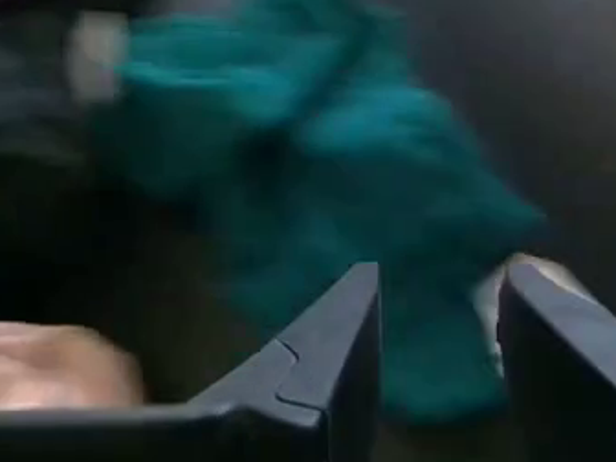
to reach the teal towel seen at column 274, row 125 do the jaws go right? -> no
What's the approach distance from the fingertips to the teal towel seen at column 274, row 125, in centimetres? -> about 15.9 cm
